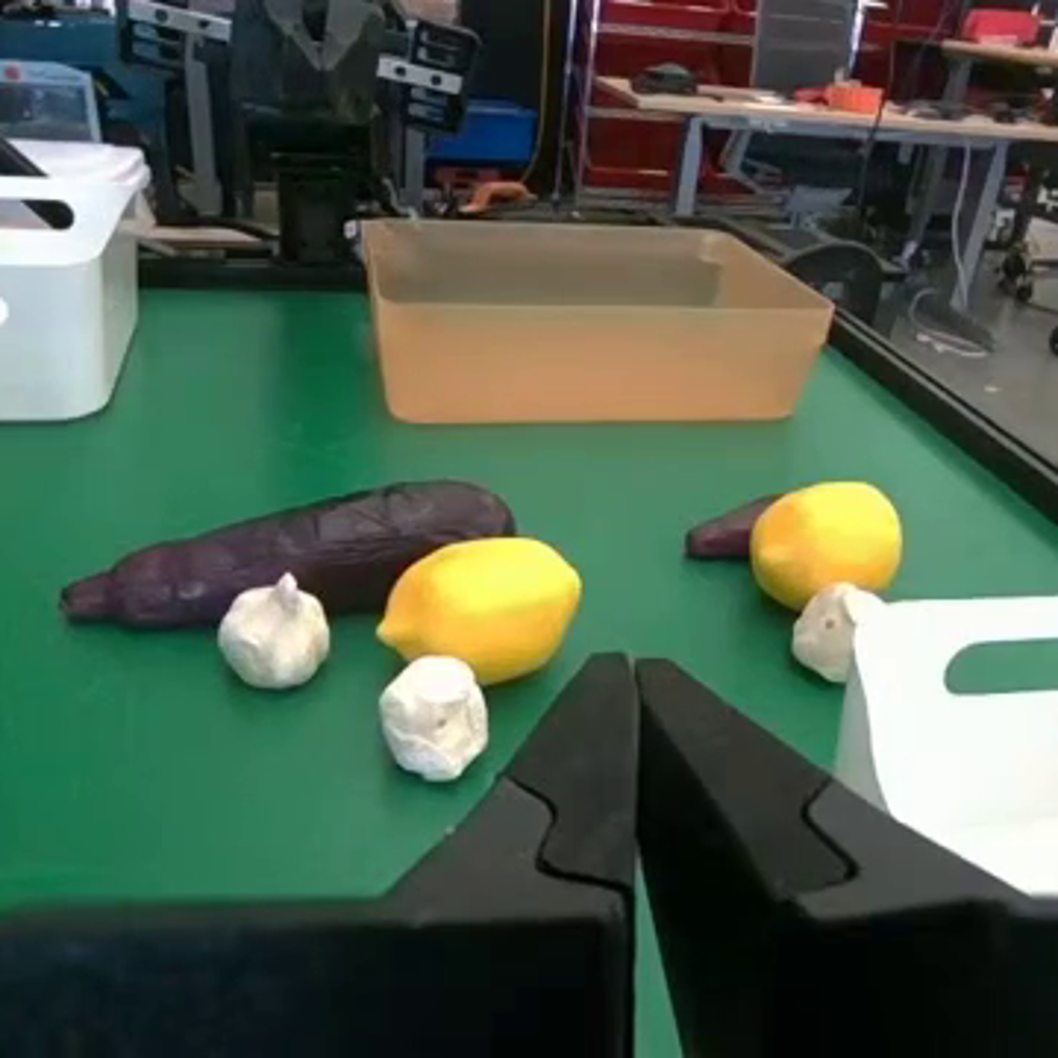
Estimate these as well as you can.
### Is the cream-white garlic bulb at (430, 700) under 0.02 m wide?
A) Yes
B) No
B) No

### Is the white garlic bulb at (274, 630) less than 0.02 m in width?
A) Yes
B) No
B) No

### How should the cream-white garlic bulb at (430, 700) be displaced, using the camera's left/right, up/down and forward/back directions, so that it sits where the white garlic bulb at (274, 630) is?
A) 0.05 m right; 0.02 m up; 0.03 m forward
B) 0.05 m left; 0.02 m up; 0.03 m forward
B) 0.05 m left; 0.02 m up; 0.03 m forward

